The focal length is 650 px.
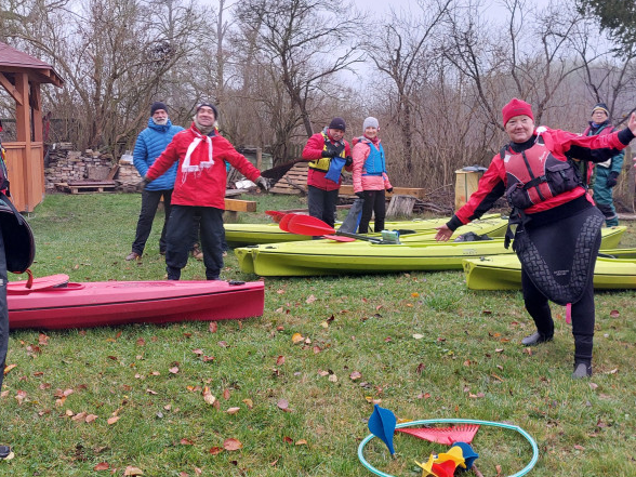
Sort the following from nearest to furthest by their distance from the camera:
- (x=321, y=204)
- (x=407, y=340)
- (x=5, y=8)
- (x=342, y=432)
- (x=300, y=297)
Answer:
(x=342, y=432), (x=407, y=340), (x=300, y=297), (x=321, y=204), (x=5, y=8)

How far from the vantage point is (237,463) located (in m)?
3.11

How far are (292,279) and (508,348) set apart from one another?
9.48 feet

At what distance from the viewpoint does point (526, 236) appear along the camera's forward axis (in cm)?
409

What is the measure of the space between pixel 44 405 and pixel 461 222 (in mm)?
2753

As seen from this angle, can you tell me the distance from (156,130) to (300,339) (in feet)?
13.1

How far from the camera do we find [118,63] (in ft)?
63.8

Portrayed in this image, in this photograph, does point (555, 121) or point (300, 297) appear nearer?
point (300, 297)

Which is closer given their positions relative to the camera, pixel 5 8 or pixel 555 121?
pixel 555 121

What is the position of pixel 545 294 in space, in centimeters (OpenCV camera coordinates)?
(142, 35, 398)

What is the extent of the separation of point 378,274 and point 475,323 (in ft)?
6.51

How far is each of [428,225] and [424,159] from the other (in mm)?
5502

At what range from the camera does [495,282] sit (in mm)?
6122

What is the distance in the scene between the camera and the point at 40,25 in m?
19.4

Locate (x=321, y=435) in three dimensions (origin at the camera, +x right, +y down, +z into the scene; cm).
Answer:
(2, 100, 335)

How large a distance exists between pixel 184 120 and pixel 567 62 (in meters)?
12.2

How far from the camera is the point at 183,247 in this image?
603cm

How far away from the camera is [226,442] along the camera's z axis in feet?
10.8

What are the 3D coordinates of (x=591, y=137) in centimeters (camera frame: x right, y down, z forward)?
(169, -62, 392)

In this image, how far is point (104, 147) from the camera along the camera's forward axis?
63.9ft

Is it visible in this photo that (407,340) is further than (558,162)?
Yes

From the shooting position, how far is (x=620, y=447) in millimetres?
3124

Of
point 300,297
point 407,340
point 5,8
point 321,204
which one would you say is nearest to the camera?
point 407,340
